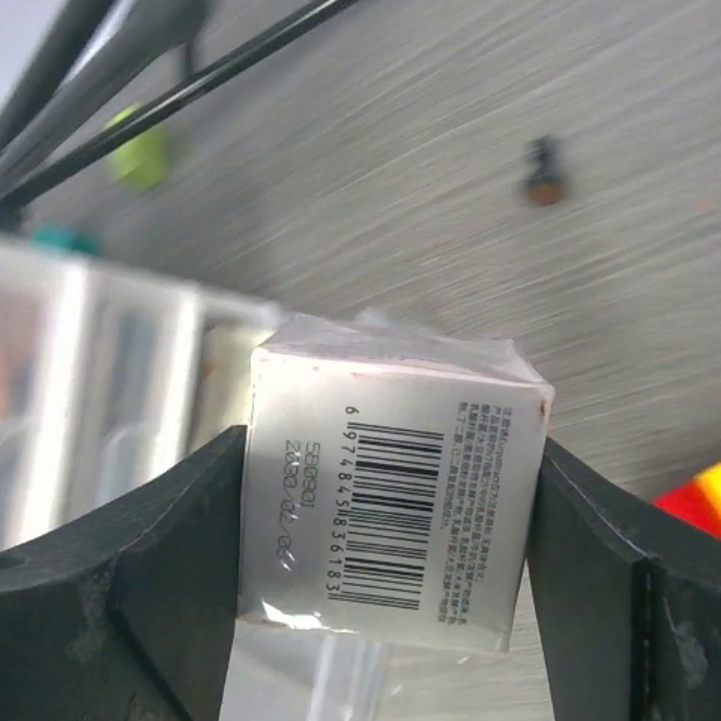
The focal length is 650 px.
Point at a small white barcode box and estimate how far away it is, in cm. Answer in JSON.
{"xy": [400, 416], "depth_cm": 12.0}
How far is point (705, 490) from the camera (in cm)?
23.8
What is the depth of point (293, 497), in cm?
12.4
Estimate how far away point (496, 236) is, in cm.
33.8
